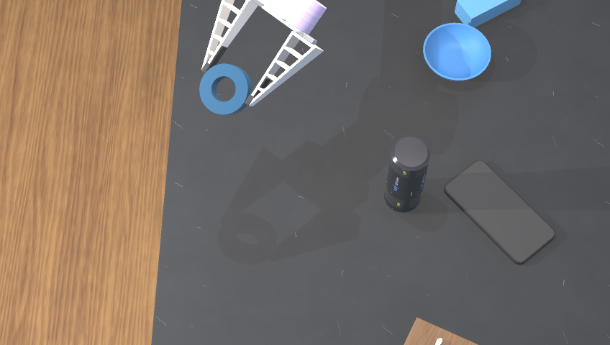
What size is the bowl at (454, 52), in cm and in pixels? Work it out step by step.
Real size ~ 10.1 cm
Edges: (423, 52), (490, 52)
Size in the image = 490 - 423 = 67 px
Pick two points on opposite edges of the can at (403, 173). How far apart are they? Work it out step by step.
Real size ~ 5.1 cm
Edges: (388, 170), (424, 178)
Size in the image = sqrt((424 - 388)**2 + (178 - 170)**2) = 37 px
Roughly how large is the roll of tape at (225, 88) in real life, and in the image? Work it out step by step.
Real size ~ 6.2 cm
Edges: (217, 113), (233, 66)
Size in the image = sqrt((233 - 217)**2 + (113 - 66)**2) = 50 px
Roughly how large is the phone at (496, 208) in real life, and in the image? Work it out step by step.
Real size ~ 15.9 cm
Edges: (460, 172), (538, 250)
Size in the image = sqrt((538 - 460)**2 + (250 - 172)**2) = 110 px
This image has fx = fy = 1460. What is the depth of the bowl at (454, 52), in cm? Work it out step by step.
Distance = focal length * real size / size in the image = 1460 * 10.1 / 67 = 220.1 cm
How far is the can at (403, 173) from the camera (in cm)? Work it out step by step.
Distance = focal length * real size / size in the image = 1460 * 5.1 / 37 = 201.2 cm
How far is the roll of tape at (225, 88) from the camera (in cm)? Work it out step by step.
Distance = focal length * real size / size in the image = 1460 * 6.2 / 50 = 181.0 cm
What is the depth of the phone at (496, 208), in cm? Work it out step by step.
Distance = focal length * real size / size in the image = 1460 * 15.9 / 110 = 211.0 cm
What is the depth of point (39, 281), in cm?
266.4
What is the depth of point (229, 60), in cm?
218.9
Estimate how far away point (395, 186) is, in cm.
201.2
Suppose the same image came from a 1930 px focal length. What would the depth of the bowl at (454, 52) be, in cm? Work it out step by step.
Distance = focal length * real size / size in the image = 1930 * 10.1 / 67 = 290.9 cm
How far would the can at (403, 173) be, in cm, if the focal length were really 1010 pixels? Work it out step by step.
Distance = focal length * real size / size in the image = 1010 * 5.1 / 37 = 139.2 cm
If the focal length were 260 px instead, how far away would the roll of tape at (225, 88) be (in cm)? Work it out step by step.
Distance = focal length * real size / size in the image = 260 * 6.2 / 50 = 32.2 cm
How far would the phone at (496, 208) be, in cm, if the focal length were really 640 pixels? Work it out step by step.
Distance = focal length * real size / size in the image = 640 * 15.9 / 110 = 92.5 cm
